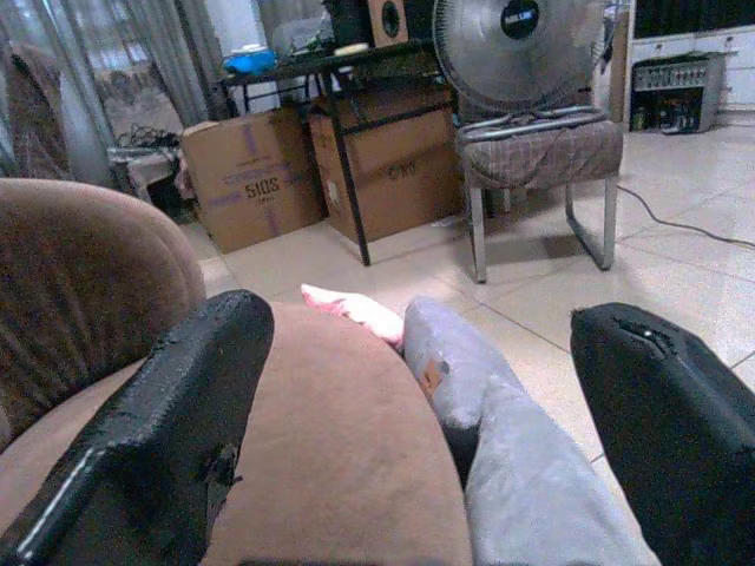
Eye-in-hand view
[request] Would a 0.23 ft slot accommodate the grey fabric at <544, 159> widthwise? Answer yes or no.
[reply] no
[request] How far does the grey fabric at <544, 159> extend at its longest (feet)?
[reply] 1.2 ft
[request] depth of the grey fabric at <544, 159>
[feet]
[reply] 4.1 ft
